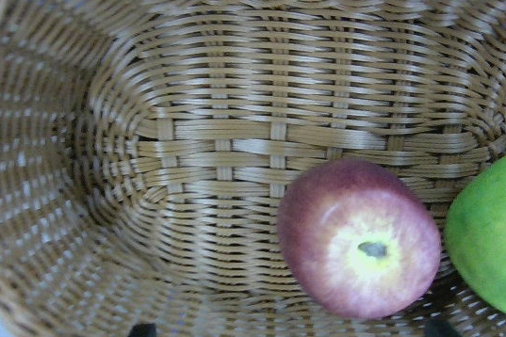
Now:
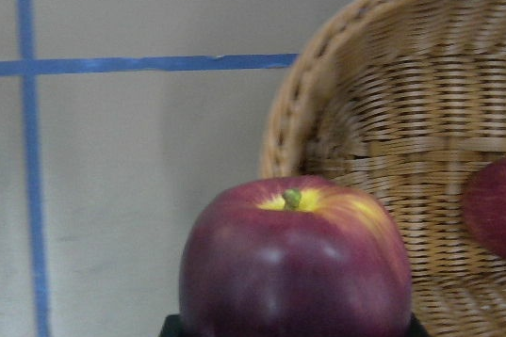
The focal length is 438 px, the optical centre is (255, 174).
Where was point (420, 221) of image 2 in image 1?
[232, 227]
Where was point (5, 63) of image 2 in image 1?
out of view
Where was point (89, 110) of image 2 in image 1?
out of view
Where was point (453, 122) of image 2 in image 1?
[282, 103]
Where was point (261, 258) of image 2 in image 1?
out of view
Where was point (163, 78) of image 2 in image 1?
out of view
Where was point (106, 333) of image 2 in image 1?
out of view
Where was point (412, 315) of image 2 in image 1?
on the gripper
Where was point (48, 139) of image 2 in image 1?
out of view
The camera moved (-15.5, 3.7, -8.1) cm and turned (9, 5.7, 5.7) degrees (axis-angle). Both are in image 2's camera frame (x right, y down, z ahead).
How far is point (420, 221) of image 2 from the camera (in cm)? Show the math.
Same point in image 1: (232, 227)
Lens distortion: small
Without the rotation = (232, 227) rotated by (-9, -5.7, -5.7) degrees = (196, 304)
Disparity in x = 196 - 420 = -224 px
Pixels from centre = 196 - 255 = -59 px
Depth = (focal length × move right - pixels from centre × move ahead) / disparity = (438 × (-15.5) - (-59) × (-8.1)) / (-224) = (-6789 - 477.9) / (-224) = -7266.9 / (-224) = 32.4 cm
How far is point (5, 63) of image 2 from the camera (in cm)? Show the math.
Same point in image 1: out of view, so can't triangulate
Estimated depth ≈ 29.2 cm
